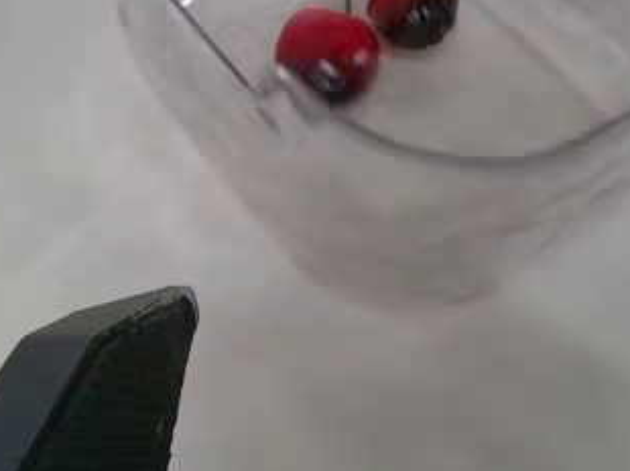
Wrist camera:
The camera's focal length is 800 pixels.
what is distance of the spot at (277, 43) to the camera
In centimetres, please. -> 24.5 centimetres
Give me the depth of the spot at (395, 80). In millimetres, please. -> 250 millimetres
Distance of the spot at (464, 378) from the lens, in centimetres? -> 19.5 centimetres
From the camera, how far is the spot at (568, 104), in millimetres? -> 253 millimetres
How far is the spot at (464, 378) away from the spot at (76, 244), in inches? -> 4.0 inches
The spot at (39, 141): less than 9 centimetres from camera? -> nope
